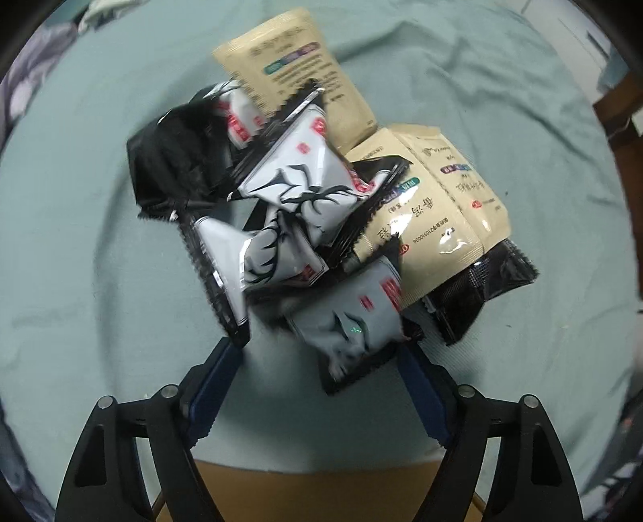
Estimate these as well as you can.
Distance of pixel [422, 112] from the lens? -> 113 millimeters
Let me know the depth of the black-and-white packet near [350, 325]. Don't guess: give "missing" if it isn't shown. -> 83 millimeters
